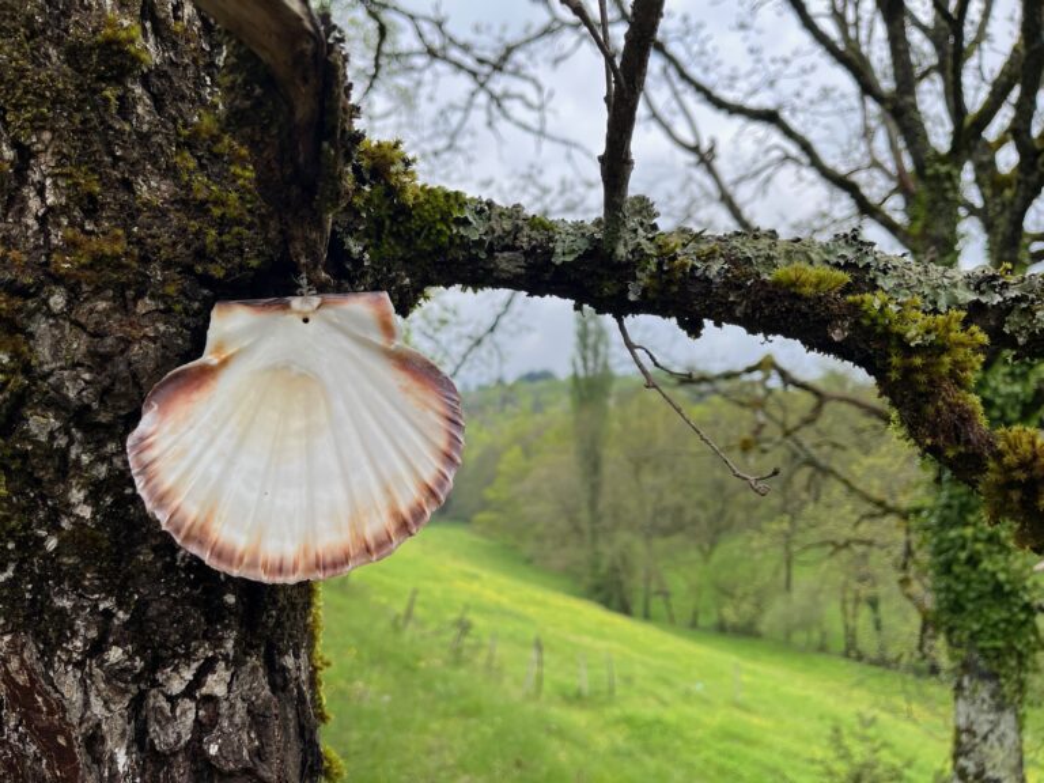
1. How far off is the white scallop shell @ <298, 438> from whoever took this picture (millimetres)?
323 mm
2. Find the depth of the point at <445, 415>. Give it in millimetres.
331 mm
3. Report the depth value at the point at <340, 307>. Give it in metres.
0.320 m
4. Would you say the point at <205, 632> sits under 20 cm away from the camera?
no
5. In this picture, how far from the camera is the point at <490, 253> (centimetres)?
35.9 cm
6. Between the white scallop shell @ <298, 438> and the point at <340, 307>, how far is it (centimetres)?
5.1 cm
